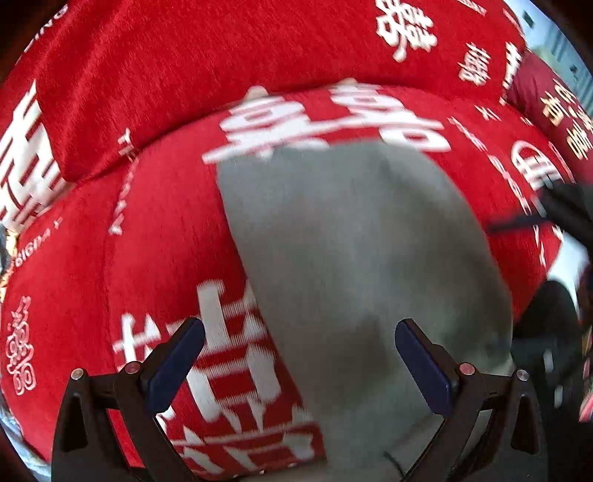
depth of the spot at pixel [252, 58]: 0.263 metres
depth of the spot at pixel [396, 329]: 0.108 metres
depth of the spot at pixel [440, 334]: 0.138 metres
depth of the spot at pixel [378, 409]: 0.124 metres
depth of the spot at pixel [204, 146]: 0.298 metres
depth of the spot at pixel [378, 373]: 0.130 metres
